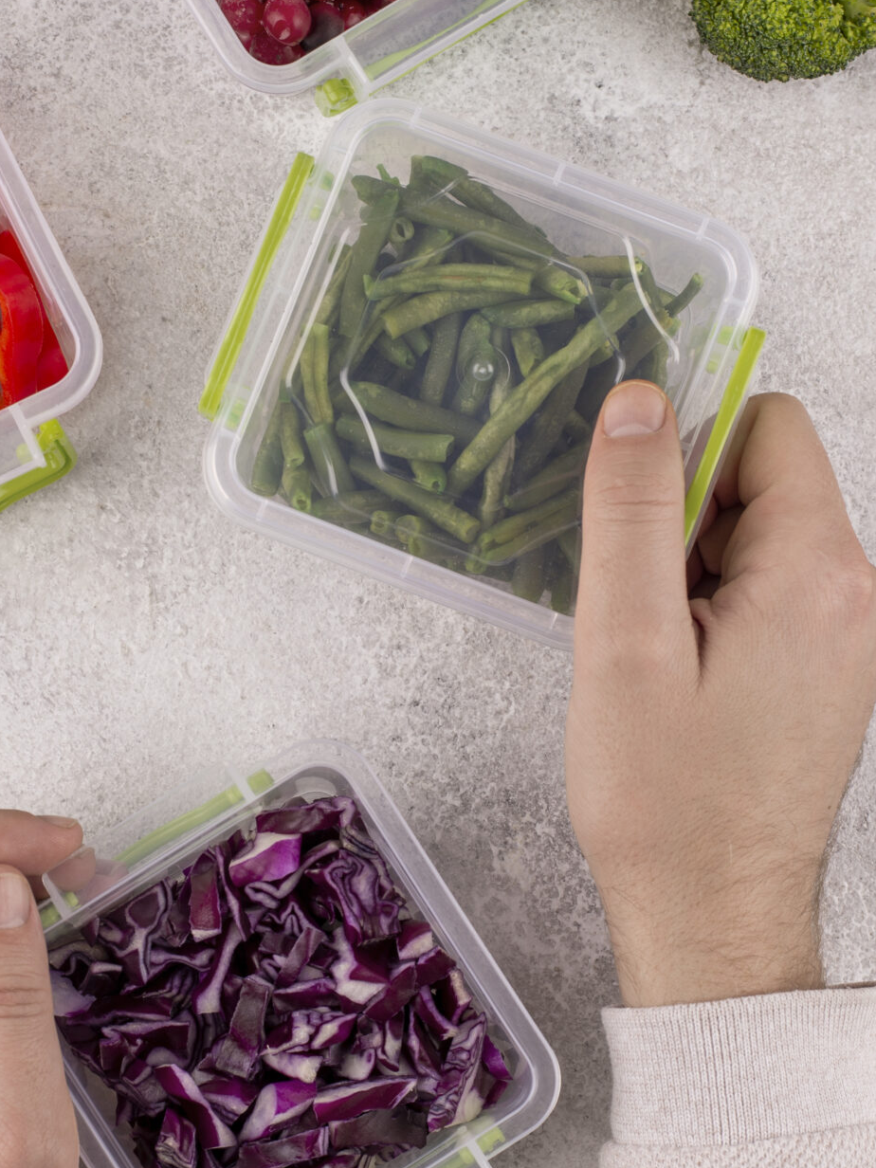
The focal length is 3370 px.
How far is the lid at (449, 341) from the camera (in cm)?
86.2
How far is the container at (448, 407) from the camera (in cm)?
86.2
